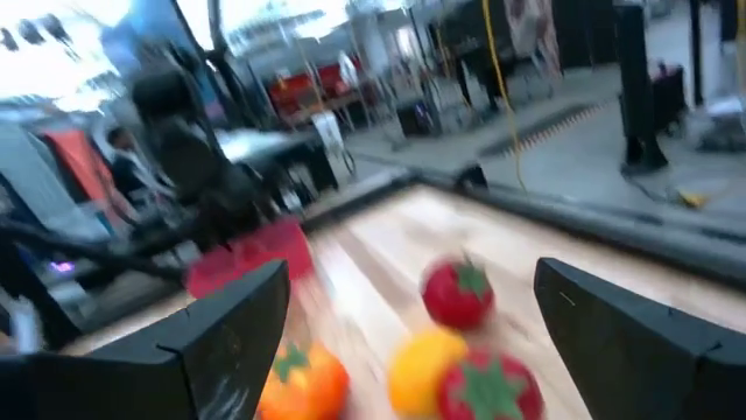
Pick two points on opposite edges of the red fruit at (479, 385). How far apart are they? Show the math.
True size ≈ 5.7 cm
Endpoints: (441, 385), (537, 385)
Apparent size = 537 - 441 = 96 px
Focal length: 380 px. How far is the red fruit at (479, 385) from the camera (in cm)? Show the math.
Distance = focal length * true size / apparent size = 380 * 5.7 / 96 = 22.6 cm
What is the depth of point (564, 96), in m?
4.865
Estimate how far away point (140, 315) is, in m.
0.682
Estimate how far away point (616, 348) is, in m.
0.075
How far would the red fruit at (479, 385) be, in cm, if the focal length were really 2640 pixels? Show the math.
Distance = focal length * true size / apparent size = 2640 * 5.7 / 96 = 156.8 cm
